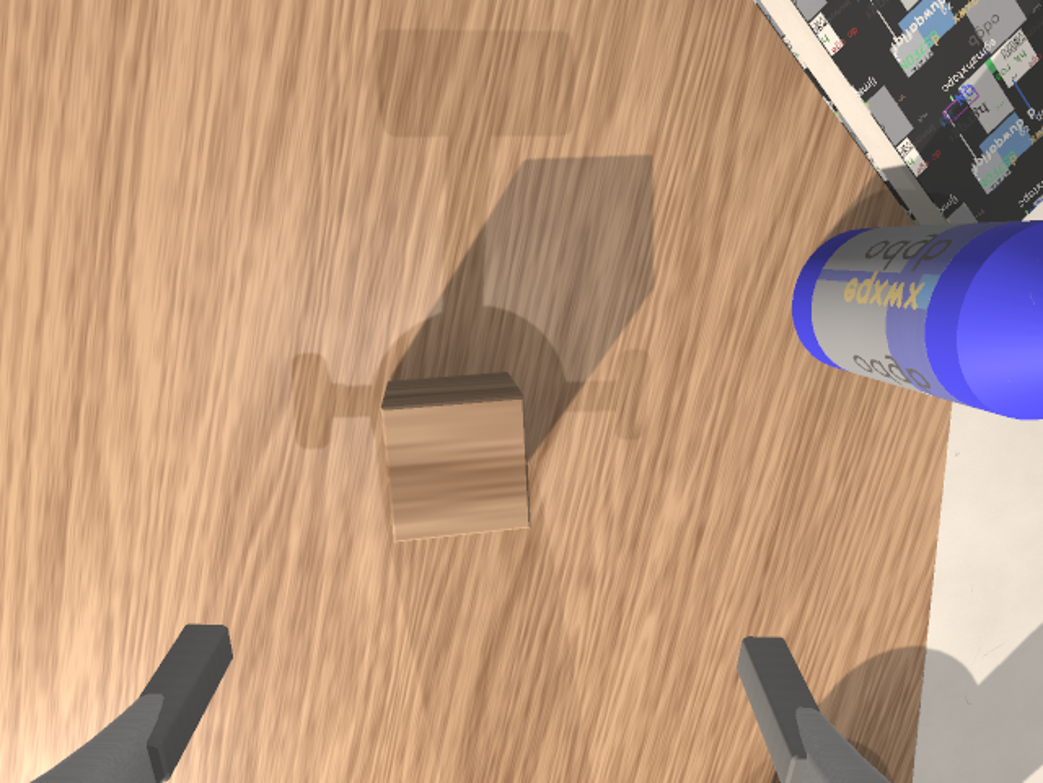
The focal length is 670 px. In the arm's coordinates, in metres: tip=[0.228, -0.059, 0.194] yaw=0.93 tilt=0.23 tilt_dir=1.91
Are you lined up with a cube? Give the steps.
Cube: at (455, 455)
Spot straight below the gripper: (460, 484)
Error right in the image ≈ -0.002 m
Error up in the image ≈ 0.011 m
Image right, in the arm's axes = (cos(yaw), sin(yaw)) = (cos(0.93), sin(0.93)) = (0.598, 0.802)
Image up, in the arm's axes = (-sin(yaw), cos(yaw)) = (-0.802, 0.598)
Move = error right × image right + error up × image up = -0.002 × (0.598, 0.802) + 0.011 × (-0.802, 0.598) = (-0.010, 0.005) m
Target = tip + move = (0.228, -0.059) + (-0.010, 0.005) = (0.218, -0.054) m
Length of the move = √((-0.010)² + 0.005²) = 0.011 m
Lined up (within 0.02 m)? 0.011 < 0.02, so yes
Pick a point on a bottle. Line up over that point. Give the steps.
Bottle: at (932, 310)
Spot straight below the gripper: (460, 484)
Error right in the image ≈ 0.144 m
Error up in the image ≈ 0.066 m
Image right, in the arm's axes = (cos(yaw), sin(yaw)) = (cos(0.93), sin(0.93)) = (0.598, 0.802)
Image up, in the arm's axes = (-sin(yaw), cos(yaw)) = (-0.802, 0.598)
Move = error right × image right + error up × image up = 0.144 × (0.598, 0.802) + 0.066 × (-0.802, 0.598) = (0.033, 0.155) m
Target = tip + move = (0.228, -0.059) + (0.033, 0.155) = (0.261, 0.096) m
Length of the move = √(0.033² + 0.155²) = 0.158 m
Lined up before the move (within 0.02 m)? 0.158 ≥ 0.02, so no
